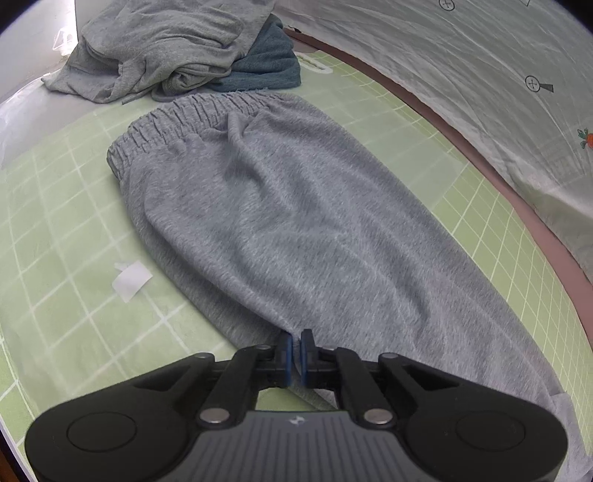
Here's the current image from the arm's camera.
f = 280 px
Q1. Compare the depth of the surface at 443,255 and the surface at 82,220; which is closer to the camera? Use a full sentence.
A1. The surface at 443,255 and the surface at 82,220 differ in depth, and the closer of them is the surface at 82,220.

Q2. Distance of the surface at 102,92 from the lens, in centimeters? Use a full sentence.
A2. From the lens, the surface at 102,92 is about 23.6 cm away.

Q3. The surface at 297,208 from the surface at 102,92, distance, in centimeters? Use a full sentence.
A3. The surface at 297,208 and the surface at 102,92 are 31.5 cm apart.

Q4. Is the surface at 391,220 at less than 12 cm from the camera?
A4. no

Q5. Is the surface at 297,208 more distant from the camera than 30 cm?
A5. no

